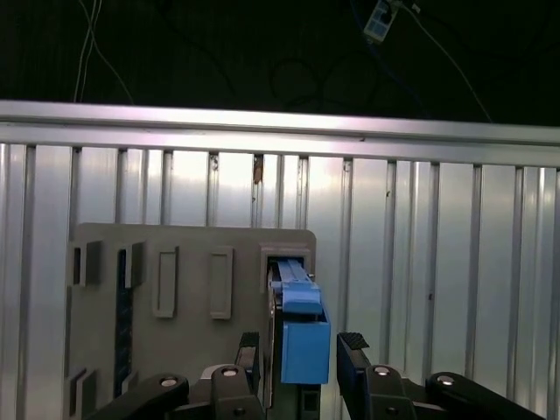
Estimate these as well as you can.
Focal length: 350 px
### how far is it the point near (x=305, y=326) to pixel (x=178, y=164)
The actual distance between the point near (x=305, y=326) and pixel (x=178, y=164) is close to 20.8 centimeters.

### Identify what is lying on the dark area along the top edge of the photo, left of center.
Thin, light-colored cables

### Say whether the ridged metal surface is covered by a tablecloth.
No, it's bare metal.

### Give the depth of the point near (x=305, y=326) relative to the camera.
The scene depth at the point near (x=305, y=326) is 14.9 centimeters.

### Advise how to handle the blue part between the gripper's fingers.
Grip it gently by its sides and move it slowly so it doesn't catch on the grey panel.

